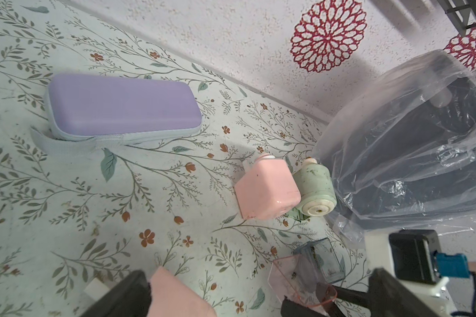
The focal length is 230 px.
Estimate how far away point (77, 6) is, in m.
0.363
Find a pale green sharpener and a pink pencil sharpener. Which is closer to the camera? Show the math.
Pale green sharpener: at (312, 178), depth ≈ 34.8 cm
Pink pencil sharpener: at (268, 192), depth ≈ 29.2 cm
Comparison: 29.2 < 34.8
Answer: pink pencil sharpener
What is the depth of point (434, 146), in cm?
30.4
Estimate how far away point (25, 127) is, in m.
0.239
